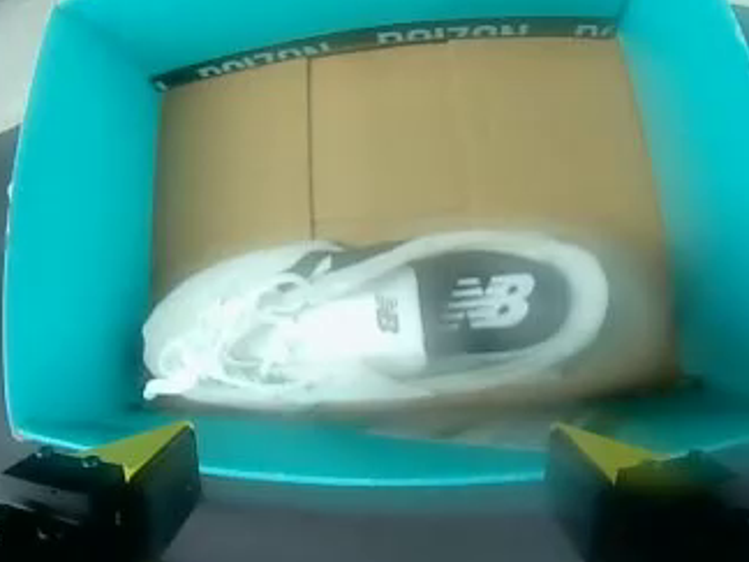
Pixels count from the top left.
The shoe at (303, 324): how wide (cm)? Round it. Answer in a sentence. The shoe at (303, 324) measures 8 cm across.
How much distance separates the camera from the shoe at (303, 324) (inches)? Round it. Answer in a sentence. The depth of the shoe at (303, 324) is 10 in.
